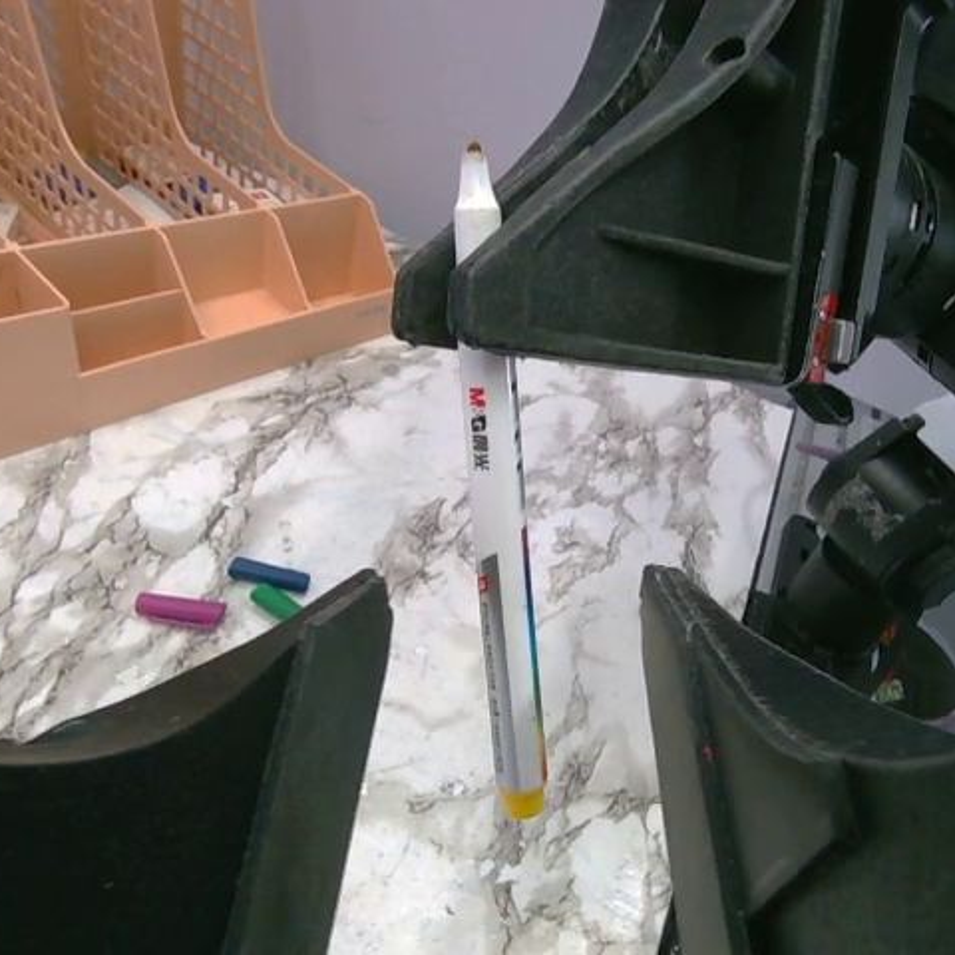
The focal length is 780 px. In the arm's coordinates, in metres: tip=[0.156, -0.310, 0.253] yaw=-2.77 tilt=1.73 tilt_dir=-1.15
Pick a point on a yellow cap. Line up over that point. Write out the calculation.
Yellow cap: at (524, 804)
Going straight down, the gripper lands at: (512, 584)
Offset right in the image ~ 0.011 m
Offset up in the image ~ -0.024 m
Image right, in the arm's axes = (cos(yaw), sin(yaw)) = (cos(-2.77), sin(-2.77)) = (-0.932, -0.363)
Image up, in the arm's axes = (-sin(yaw), cos(yaw)) = (0.363, -0.932)
Move = offset right * image right + offset up * image up = 0.011 * (-0.932, -0.363) + (-0.024) * (0.363, -0.932) = (-0.019, 0.018) m
Target = tip + move = (0.156, -0.310) + (-0.019, 0.018) = (0.137, -0.292) m
Distance to move = sqrt((-0.019)**2 + 0.018**2) = 0.026 m
Lined up before the move (within 0.02 m)? 0.026 >= 0.02, so no
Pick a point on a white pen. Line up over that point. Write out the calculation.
White pen: at (492, 416)
Going straight down, the gripper lands at: (512, 584)
Offset right in the image ~ -0.011 m
Offset up in the image ~ 0.012 m
Image right, in the arm's axes = (cos(yaw), sin(yaw)) = (cos(-2.77), sin(-2.77)) = (-0.932, -0.363)
Image up, in the arm's axes = (-sin(yaw), cos(yaw)) = (0.363, -0.932)
Move = offset right * image right + offset up * image up = -0.011 * (-0.932, -0.363) + 0.012 * (0.363, -0.932) = (0.015, -0.007) m
Target = tip + move = (0.156, -0.310) + (0.015, -0.007) = (0.171, -0.317) m
Distance to move = sqrt(0.015**2 + (-0.007)**2) = 0.017 m
Lined up before the move (within 0.02 m)? 0.017 < 0.02, so yes
